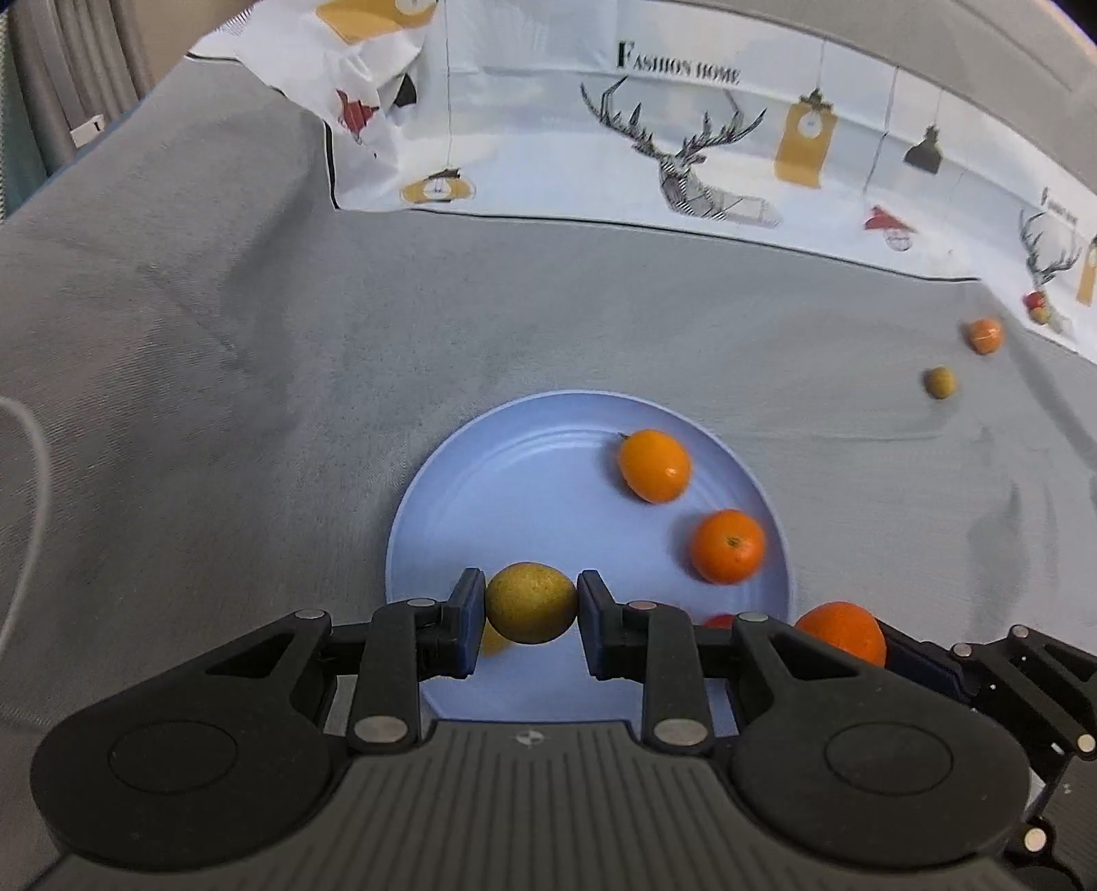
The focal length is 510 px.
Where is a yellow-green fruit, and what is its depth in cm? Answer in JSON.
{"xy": [531, 601], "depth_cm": 12.9}
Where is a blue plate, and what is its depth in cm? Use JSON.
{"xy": [527, 480], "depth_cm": 26.2}
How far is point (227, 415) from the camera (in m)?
0.220
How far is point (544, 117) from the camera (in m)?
0.427
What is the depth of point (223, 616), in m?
0.199
